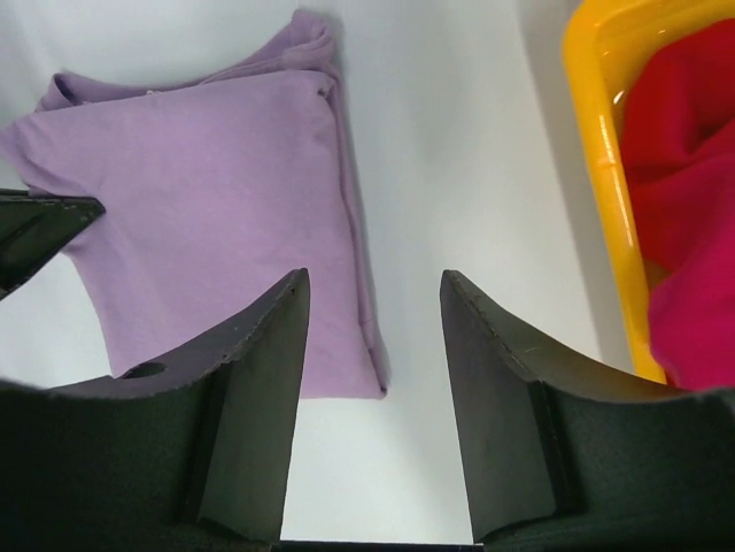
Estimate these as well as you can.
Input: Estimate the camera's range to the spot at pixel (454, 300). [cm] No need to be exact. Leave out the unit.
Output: 13
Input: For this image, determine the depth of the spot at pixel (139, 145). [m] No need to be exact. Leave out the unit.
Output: 0.29
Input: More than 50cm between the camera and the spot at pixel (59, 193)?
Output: No
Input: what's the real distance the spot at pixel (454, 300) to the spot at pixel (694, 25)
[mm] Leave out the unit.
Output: 171
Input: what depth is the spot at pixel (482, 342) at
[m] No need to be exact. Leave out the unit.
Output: 0.10
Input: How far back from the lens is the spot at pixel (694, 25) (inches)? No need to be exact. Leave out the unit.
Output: 7
